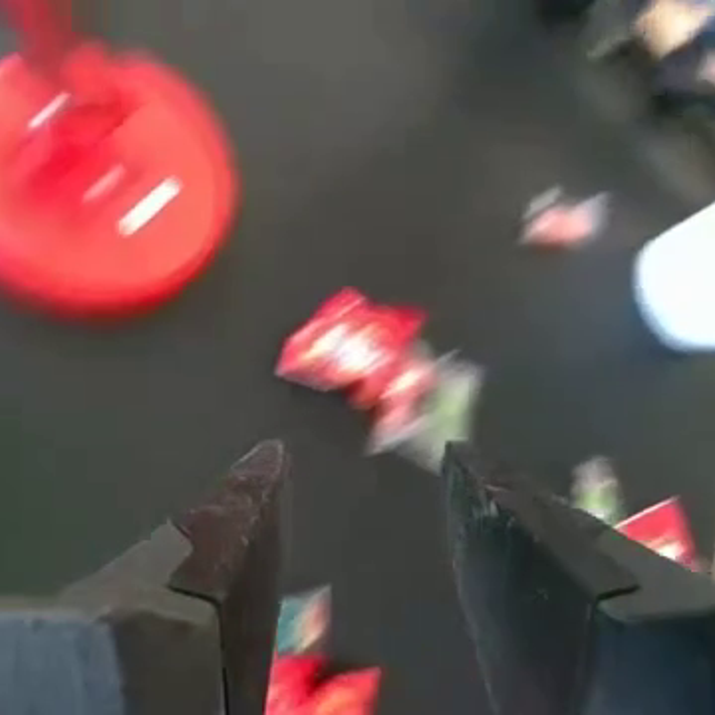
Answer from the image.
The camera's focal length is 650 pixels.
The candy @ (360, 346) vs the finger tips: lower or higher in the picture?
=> higher
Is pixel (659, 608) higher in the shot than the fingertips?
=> no
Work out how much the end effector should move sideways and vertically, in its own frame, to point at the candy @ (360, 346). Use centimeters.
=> 1.7 cm right, then 7.1 cm down
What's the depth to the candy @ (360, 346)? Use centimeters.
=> approx. 39.7 cm
